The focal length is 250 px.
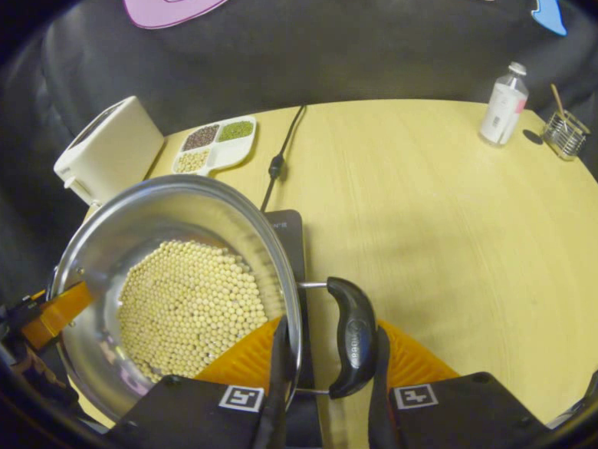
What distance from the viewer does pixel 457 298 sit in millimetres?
222

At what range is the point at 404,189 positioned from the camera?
1.028 ft

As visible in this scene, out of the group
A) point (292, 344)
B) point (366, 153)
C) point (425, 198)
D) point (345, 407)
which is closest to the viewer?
point (292, 344)

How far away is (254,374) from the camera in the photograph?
0.280 ft

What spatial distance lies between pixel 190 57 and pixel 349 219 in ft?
1.44

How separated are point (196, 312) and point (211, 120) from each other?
1.513ft

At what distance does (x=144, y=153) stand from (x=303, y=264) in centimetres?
41.5

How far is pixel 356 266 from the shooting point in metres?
0.27

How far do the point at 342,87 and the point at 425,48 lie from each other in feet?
0.66

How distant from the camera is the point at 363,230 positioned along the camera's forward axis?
293 millimetres

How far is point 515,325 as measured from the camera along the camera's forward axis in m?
0.18

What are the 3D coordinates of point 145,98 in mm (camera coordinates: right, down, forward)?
(-338, -300, 381)

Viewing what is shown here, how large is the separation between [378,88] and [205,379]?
559 mm

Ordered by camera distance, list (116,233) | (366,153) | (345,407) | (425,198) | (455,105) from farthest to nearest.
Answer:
(455,105) → (366,153) → (425,198) → (116,233) → (345,407)

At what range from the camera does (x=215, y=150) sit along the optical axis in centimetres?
40.4

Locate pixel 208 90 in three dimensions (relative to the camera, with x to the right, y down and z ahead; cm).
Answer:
(-19.2, -30.5, 40.4)

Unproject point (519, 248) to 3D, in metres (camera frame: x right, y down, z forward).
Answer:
(0.292, 0.037, 0.228)

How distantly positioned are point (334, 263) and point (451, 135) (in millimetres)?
342

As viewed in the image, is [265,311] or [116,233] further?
[116,233]

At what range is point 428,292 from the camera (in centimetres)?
23.5

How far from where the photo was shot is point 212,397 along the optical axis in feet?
0.20

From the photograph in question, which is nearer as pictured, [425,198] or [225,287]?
[225,287]

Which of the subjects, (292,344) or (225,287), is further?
(225,287)
